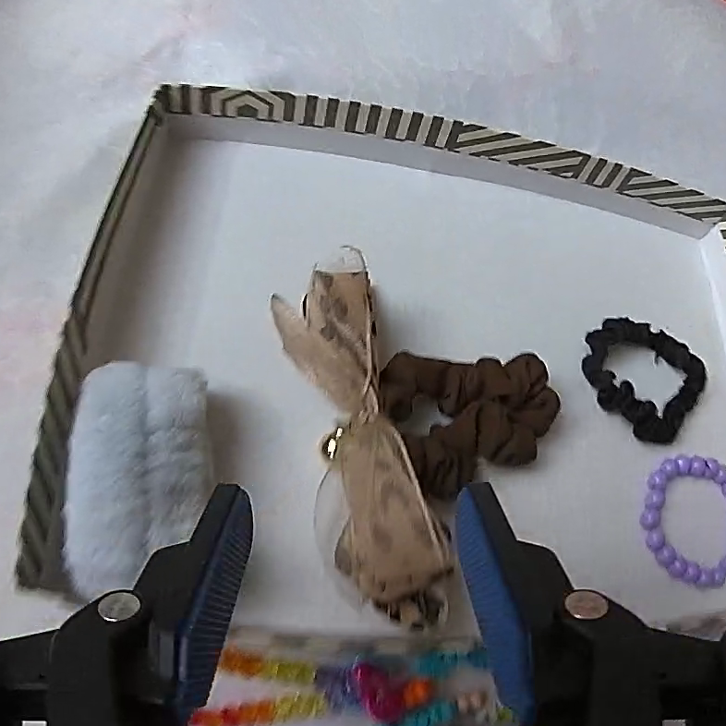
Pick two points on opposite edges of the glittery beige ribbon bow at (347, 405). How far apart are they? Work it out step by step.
True span: about 12.7 cm
Edge pixels: (310, 281), (415, 627)
Span in pixels = sqrt((415 - 310)^2 + (627 - 281)^2) = 362 px
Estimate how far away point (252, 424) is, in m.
0.212
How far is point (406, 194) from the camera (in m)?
0.274
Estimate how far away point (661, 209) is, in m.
0.289
